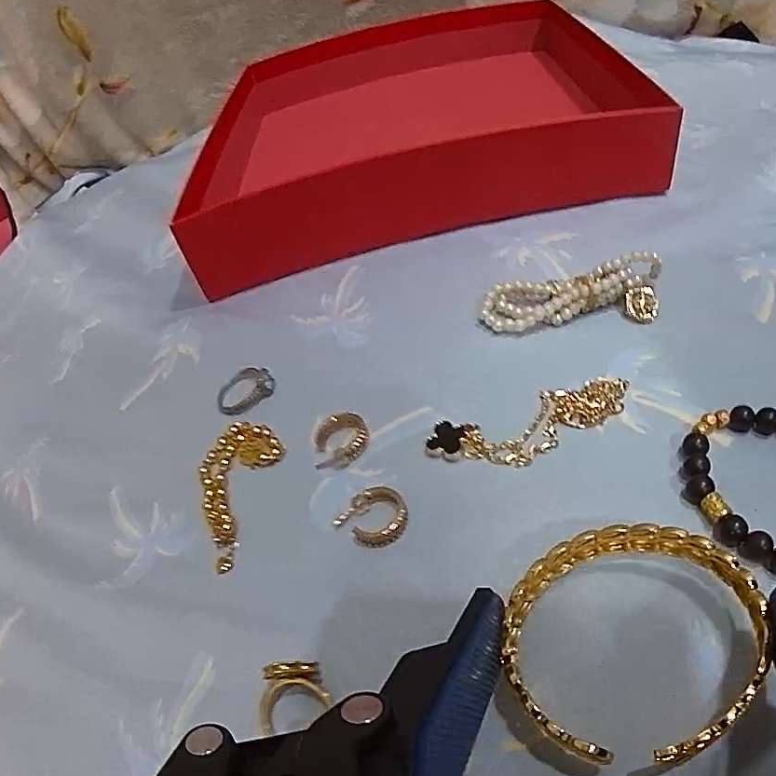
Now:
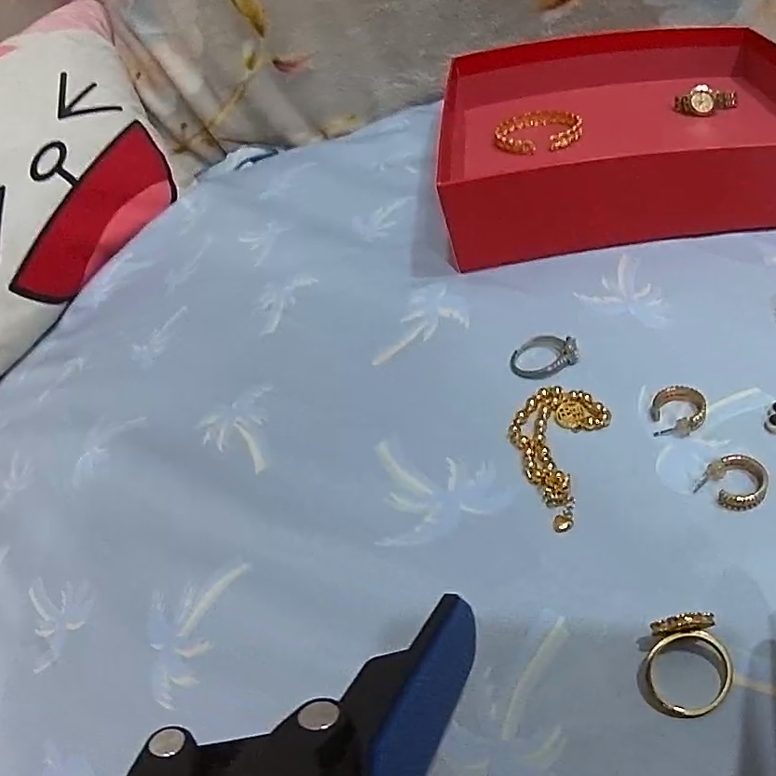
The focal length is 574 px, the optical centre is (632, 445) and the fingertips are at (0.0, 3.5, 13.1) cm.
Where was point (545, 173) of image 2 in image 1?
[276, 193]
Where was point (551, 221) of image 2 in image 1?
[290, 238]
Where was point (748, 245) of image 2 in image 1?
[481, 239]
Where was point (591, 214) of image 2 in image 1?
[328, 226]
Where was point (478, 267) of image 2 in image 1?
[224, 295]
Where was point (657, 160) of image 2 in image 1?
[392, 160]
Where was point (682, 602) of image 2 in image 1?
[305, 645]
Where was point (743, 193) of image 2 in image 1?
[488, 182]
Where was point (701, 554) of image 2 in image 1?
[333, 595]
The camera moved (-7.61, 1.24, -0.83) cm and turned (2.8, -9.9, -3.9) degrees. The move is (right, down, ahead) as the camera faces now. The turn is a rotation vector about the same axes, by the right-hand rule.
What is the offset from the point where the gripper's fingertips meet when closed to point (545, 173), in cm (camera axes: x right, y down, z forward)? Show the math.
Match in image 1: (276, 193)
Lens distortion: too large to triangulate
Depth ≈ 22.2 cm
Right of the camera ≈ -3.7 cm
Down from the camera ≈ -11.5 cm
From the fingertips = (right, down, depth) − fingertips = (-3.7, -11.5, 22.2) − (0.0, 3.5, 13.1) = (-3.7, -15.0, 9.1) cm
Between the fingers? no
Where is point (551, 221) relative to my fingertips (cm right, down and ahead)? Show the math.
Match in image 1: (290, 238)
Lens distortion: too large to triangulate
Depth ≈ 24.2 cm
Right of the camera ≈ -3.6 cm
Down from the camera ≈ -10.1 cm
From the fingertips = (right, down, depth) − fingertips = (-3.6, -10.1, 24.2) − (0.0, 3.5, 13.1) = (-3.6, -13.6, 11.1) cm
Between the fingers? no
